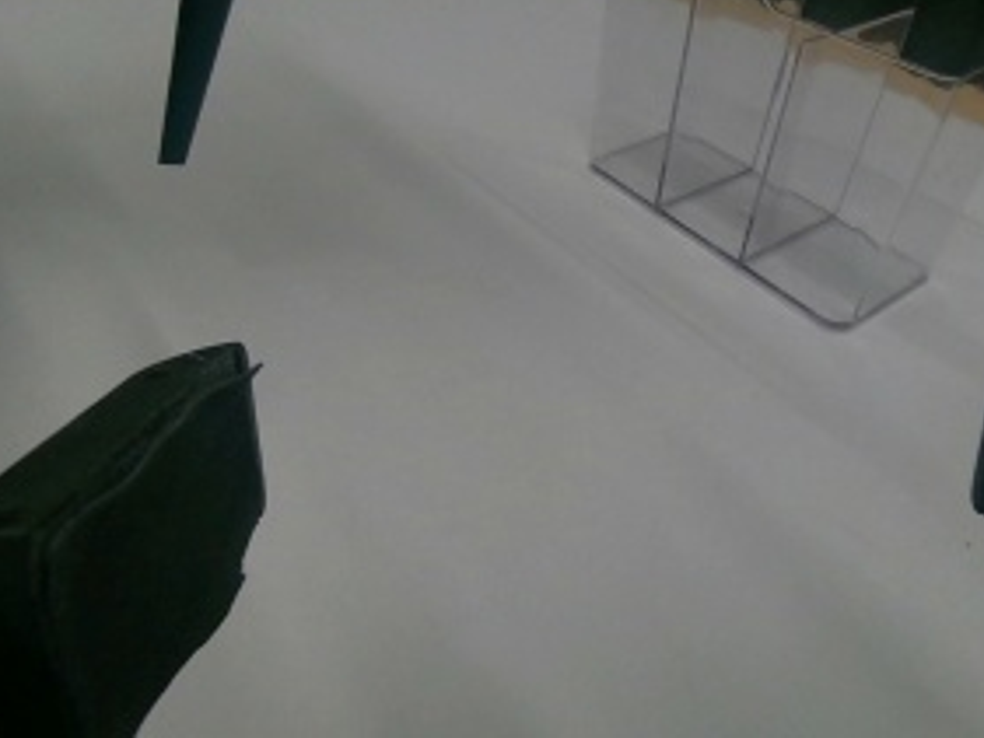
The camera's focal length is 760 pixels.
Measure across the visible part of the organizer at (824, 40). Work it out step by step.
Actual size ≈ 13.1 cm
Edges: (604, 48), (983, 160)
Size in the image = √((983 − 604)² + (160 − 48)²) = 395 px
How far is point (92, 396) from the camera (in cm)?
20.3
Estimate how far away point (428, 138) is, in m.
0.322
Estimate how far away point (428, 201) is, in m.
0.286
